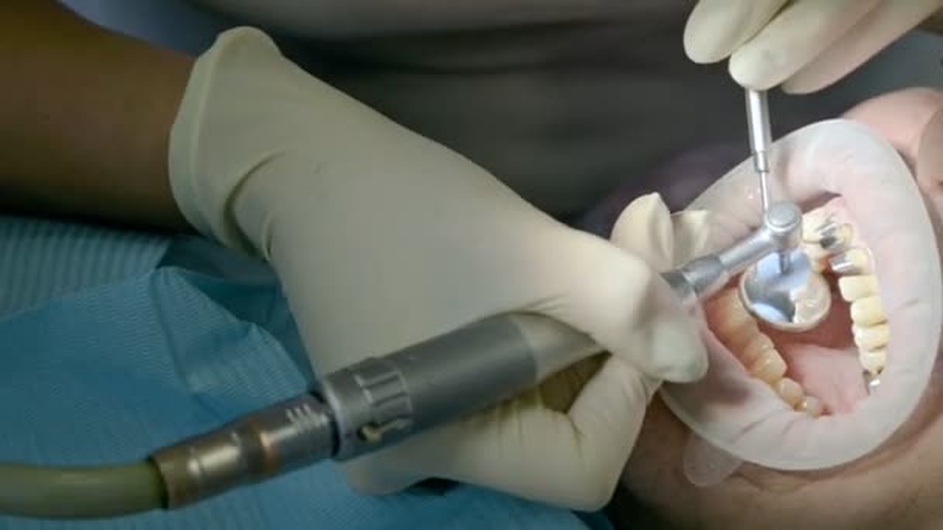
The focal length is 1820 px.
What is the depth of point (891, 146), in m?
0.51
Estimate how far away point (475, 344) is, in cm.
44.1
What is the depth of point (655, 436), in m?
0.52
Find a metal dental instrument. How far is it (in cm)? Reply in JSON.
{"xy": [416, 389], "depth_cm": 42.2}
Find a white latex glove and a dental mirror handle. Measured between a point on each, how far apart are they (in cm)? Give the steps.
White latex glove: at (425, 270), depth ≈ 47.2 cm
Dental mirror handle: at (759, 138), depth ≈ 51.1 cm
Difference in the image plane ≈ 10.0 cm
Depth difference = 51.1 - 47.2 = 3.9 cm
Distance = sqrt(difference in the image plane^2 + depth difference^2) = sqrt(10.0^2 + 3.9^2) = 10.7 cm
